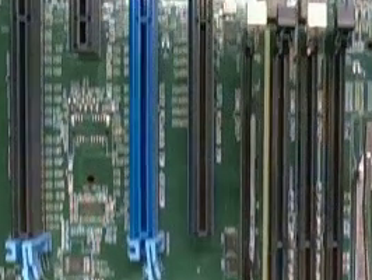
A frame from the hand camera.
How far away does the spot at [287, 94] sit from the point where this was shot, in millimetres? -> Looks like 198 mm.
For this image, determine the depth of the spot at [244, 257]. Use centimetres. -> 20.1 cm or so.
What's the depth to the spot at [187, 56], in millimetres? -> Looks like 201 mm.
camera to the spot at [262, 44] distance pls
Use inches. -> Somewhere near 7.7 in.
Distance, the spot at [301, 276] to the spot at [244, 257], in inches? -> roughly 0.9 in
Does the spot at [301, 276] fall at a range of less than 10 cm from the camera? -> Nope.
